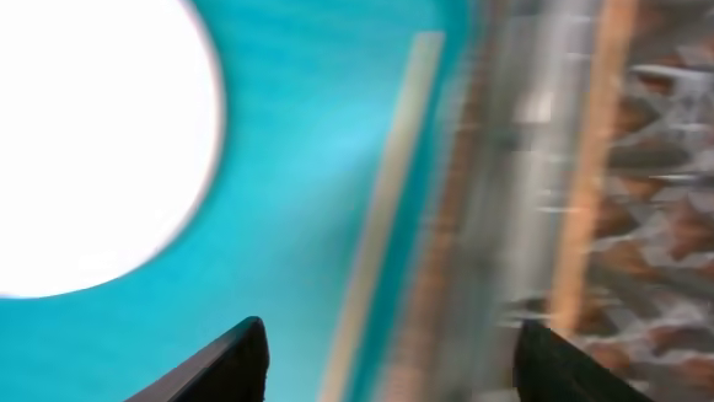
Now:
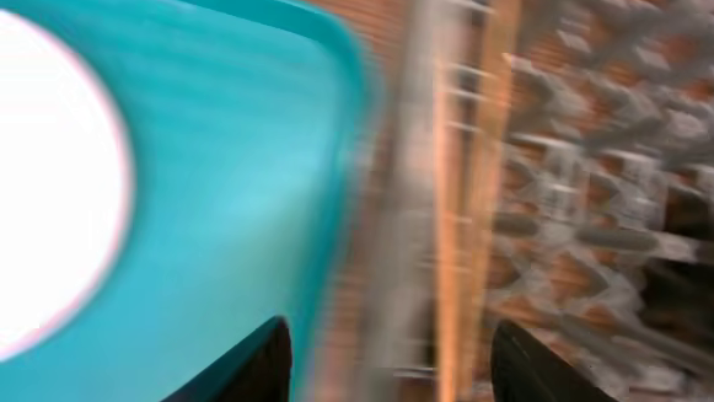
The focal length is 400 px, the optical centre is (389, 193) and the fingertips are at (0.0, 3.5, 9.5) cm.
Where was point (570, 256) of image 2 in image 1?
[692, 206]
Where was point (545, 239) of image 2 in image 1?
[665, 184]
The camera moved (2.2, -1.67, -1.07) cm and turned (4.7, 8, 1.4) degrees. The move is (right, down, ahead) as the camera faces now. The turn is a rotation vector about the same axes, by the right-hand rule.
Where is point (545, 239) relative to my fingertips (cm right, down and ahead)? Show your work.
In image 1: (665, 184)
Lens distortion: small
With the camera's turn undone = (665, 184) rotated by (-4.7, -8, -1.4) degrees = (590, 211)
Shift in x = 590 − 545 = 45 px
Pixels from centre = 590 − 389 = 201 px
Depth = (focal length × move right − pixels from centre × move ahead) / shift = (400 × 2.2 − 201 × (-1.07)) / 45 = (880 − (-215.07)) / 45 = 1095.07 / 45 = 24.3 cm
Right of the camera = (x − centre x) × depth / focal length = (545 − 389) × 24.3 / 400 = 9.5 cm
Down from the camera = (y − centre y) × depth / focal length = (239 − 193) × 24.3 / 400 = 2.8 cm
From the fingertips = (right, down, depth) − fingertips = (9.5, 2.8, 24.3) − (0.0, 3.5, 9.5) = (9.5, -0.7, 14.8) cm
If I closed now, would that point be between the fingertips? no
